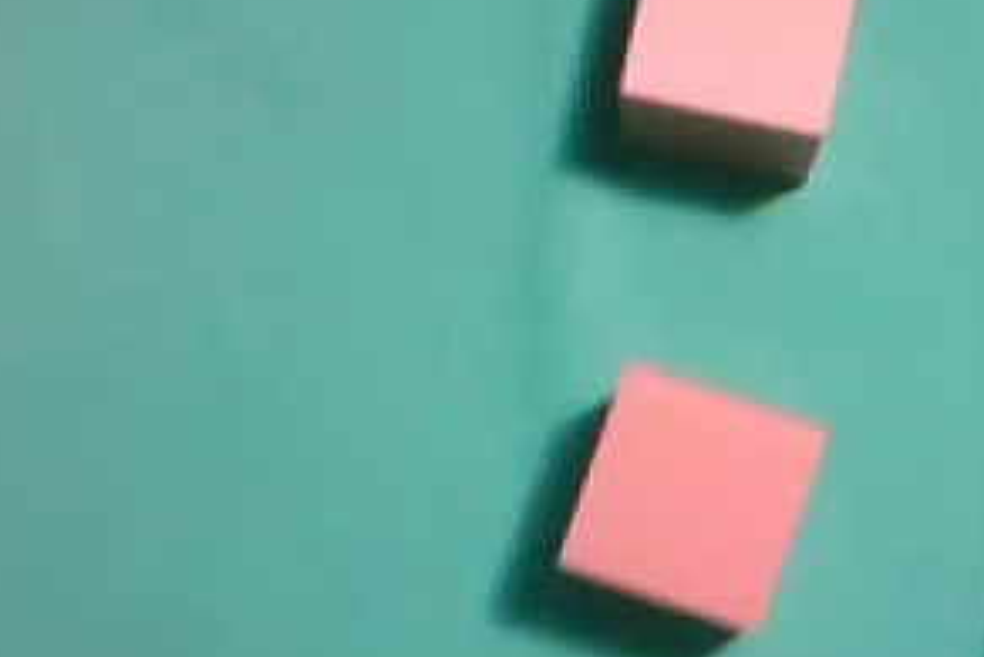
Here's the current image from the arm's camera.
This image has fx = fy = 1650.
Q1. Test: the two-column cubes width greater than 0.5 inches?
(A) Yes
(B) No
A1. (A)

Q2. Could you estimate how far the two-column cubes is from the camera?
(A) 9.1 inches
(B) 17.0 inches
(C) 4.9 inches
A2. (A)

